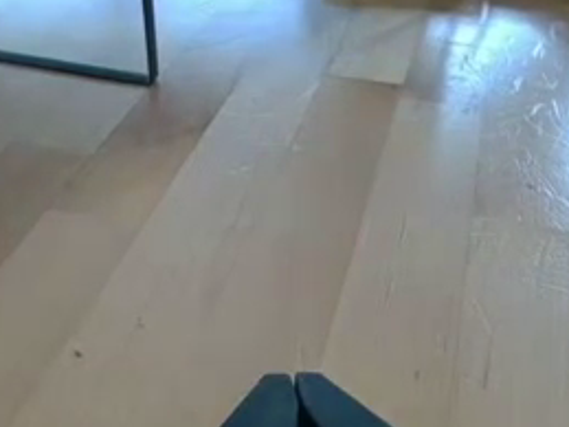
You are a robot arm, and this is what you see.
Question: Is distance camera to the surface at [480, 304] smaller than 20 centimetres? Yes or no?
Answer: No.

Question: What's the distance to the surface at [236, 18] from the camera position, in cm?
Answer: 51.4 centimetres.

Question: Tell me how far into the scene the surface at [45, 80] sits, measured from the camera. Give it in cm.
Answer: 43.2 centimetres.

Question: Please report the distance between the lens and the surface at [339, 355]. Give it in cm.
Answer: 26.5 centimetres.

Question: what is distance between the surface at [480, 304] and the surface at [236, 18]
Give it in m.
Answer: 0.304 metres.

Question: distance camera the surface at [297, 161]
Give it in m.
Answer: 0.370 metres.

